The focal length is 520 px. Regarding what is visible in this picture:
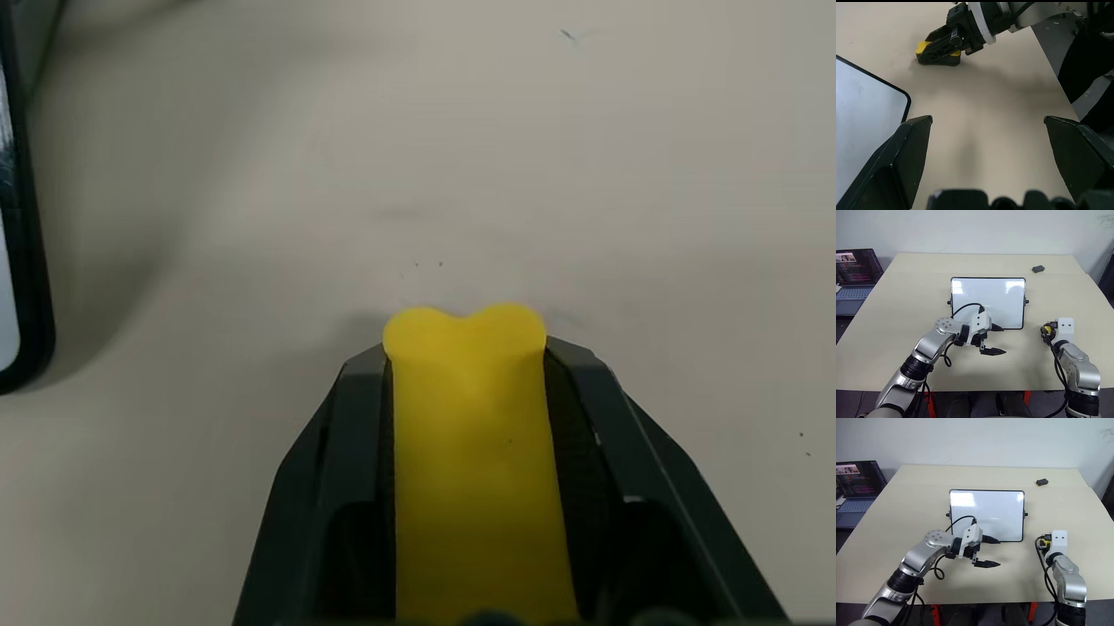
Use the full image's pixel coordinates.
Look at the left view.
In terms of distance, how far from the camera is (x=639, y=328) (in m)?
0.114

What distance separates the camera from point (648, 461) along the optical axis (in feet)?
0.209

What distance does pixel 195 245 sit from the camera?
11.2 centimetres

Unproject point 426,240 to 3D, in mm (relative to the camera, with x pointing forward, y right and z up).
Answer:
(119, 3, 17)

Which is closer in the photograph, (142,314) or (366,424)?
(366,424)

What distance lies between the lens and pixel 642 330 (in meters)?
0.114

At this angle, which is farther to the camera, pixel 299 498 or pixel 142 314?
pixel 142 314

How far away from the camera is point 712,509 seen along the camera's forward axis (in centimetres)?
6.1

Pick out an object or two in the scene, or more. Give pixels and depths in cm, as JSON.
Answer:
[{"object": "yellow eraser", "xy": [470, 445], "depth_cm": 8.4}]

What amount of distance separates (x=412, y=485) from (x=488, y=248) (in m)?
0.059

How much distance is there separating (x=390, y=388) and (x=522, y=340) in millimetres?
25

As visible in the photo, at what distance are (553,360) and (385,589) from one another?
0.140ft

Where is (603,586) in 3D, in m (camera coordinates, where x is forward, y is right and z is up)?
(0.065, 0.025, -0.035)

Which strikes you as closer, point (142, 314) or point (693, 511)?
point (693, 511)

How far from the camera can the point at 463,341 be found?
0.300ft

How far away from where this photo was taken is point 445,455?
0.272 ft

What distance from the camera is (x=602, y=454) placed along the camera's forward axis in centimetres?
6.4

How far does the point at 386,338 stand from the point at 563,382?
0.103 feet
